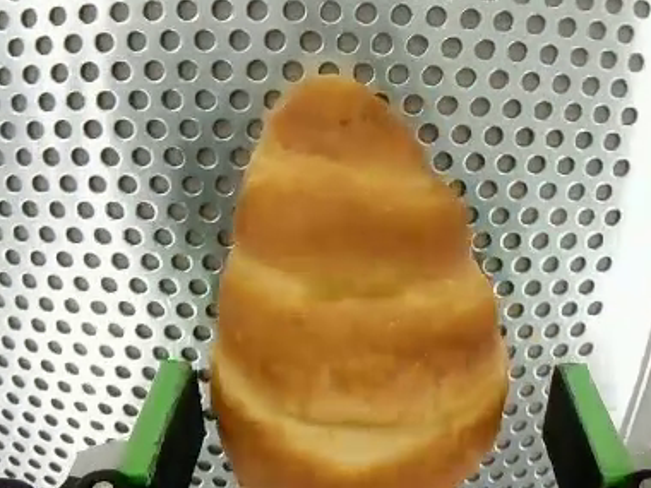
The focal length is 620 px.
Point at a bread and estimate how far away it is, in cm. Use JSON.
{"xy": [360, 358], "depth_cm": 11.4}
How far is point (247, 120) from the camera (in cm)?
14.2
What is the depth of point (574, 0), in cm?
13.8
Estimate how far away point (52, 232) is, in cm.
14.9
